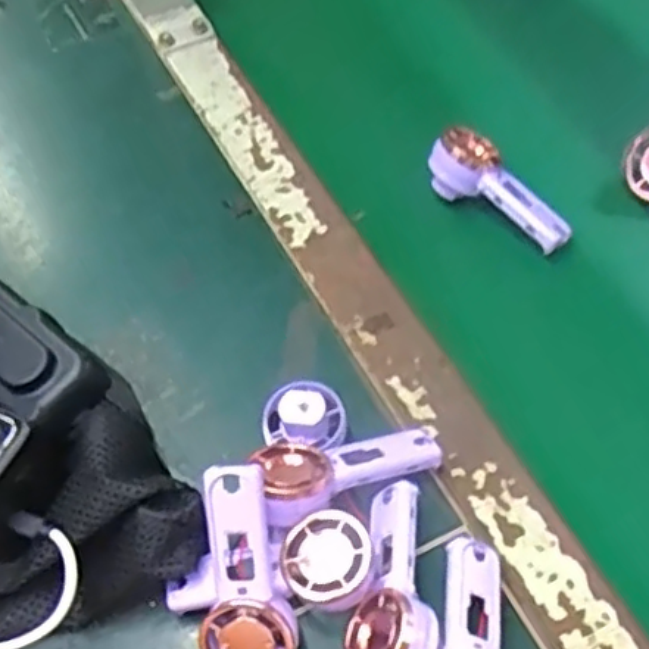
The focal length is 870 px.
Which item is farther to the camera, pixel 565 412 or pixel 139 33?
pixel 139 33

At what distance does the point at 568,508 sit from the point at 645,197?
0.617 ft

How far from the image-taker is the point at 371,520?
39.5 cm

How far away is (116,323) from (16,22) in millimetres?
269

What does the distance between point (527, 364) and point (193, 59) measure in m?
0.302

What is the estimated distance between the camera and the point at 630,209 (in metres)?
0.527

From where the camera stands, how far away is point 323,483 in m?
0.381

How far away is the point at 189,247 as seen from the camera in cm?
50.3

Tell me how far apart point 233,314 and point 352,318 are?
2.55 inches

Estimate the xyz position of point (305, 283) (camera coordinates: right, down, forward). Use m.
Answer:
(-0.011, -0.020, 0.494)

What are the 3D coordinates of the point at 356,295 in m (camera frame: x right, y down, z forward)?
(0.018, -0.013, 0.485)

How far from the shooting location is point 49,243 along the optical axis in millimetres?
518

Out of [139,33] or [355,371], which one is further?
[139,33]

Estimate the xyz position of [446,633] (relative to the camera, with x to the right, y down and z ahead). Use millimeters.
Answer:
(51, 128, 345)

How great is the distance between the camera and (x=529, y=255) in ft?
1.671

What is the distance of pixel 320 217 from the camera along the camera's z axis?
1.717 feet

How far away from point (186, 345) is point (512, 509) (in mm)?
191

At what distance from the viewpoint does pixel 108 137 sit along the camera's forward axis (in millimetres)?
566

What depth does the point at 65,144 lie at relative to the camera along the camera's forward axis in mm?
563
